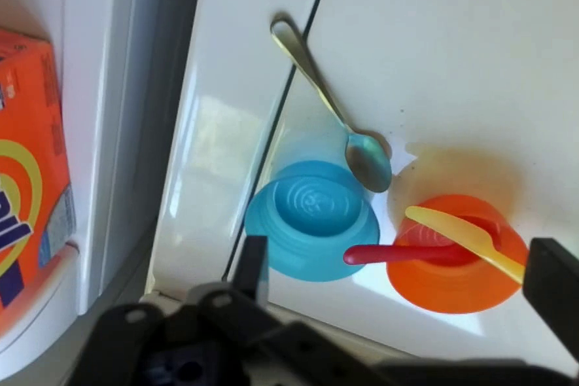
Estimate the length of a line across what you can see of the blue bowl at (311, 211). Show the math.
Actual size ≈ 12.1 cm
Opposite edges: (277, 172), (350, 274)
Apparent size = sqrt((350 - 277)^2 + (274 - 172)^2) = 125 px
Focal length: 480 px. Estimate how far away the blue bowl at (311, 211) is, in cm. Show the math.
Distance from the camera = focal length * actual size / apparent size = 480 * 12.1 / 125 = 46.5 cm
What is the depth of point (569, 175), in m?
0.397
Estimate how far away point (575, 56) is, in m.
0.338
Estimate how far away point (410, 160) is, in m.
0.410
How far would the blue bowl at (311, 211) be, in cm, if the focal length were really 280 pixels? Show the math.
Distance from the camera = focal length * actual size / apparent size = 280 * 12.1 / 125 = 27.1 cm
